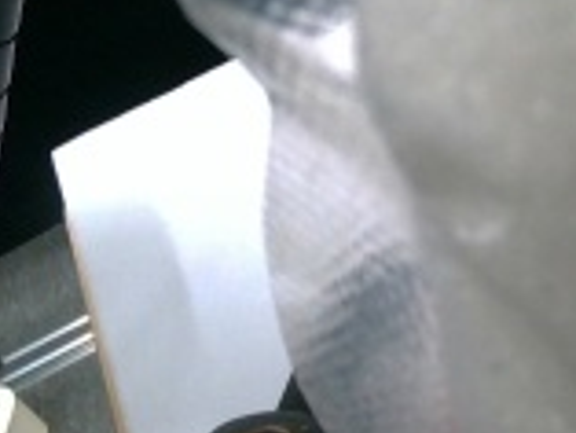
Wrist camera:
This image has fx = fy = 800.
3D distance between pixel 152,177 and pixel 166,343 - 3.5 in
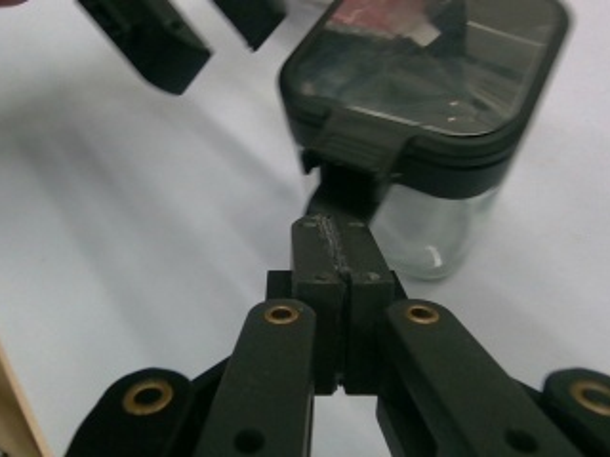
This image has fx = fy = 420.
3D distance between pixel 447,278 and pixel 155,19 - 5.6 in
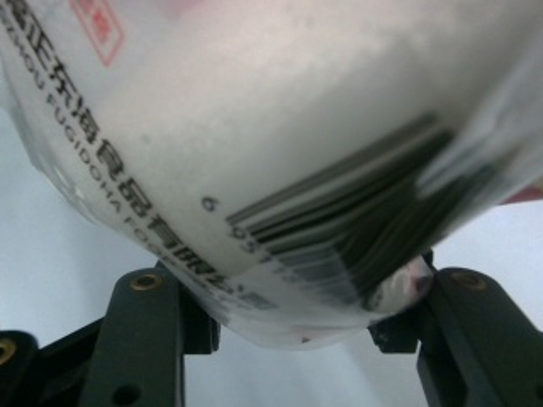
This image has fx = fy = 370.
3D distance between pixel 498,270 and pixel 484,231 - 0.8 in
